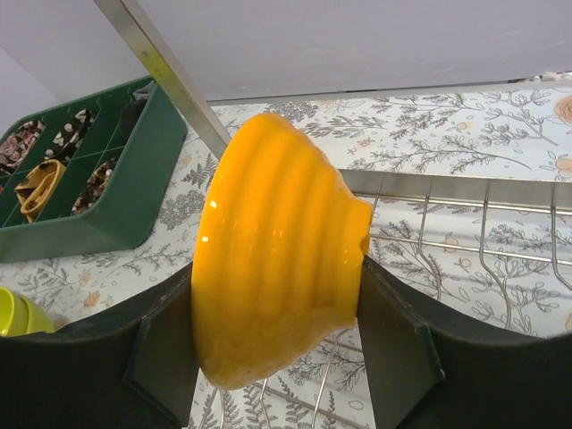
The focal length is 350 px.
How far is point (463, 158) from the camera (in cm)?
32.4
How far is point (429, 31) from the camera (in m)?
0.363
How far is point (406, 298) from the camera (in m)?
0.095
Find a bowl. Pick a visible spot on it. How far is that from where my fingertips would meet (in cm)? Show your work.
Where the fingertips would meet: at (283, 263), depth: about 14.9 cm
Bowl: at (277, 268), depth: about 11.3 cm
Forward = object depth - fingertip depth = 11.3 - 14.9 = -3.6 cm
Right of the fingertips: about -0.1 cm
Down from the fingertips: about -0.3 cm
Total distance = sqrt(forward^2 + right^2 + down^2) = sqrt((-3.6)^2 + (-0.1)^2 + (-0.3)^2) = 3.6 cm
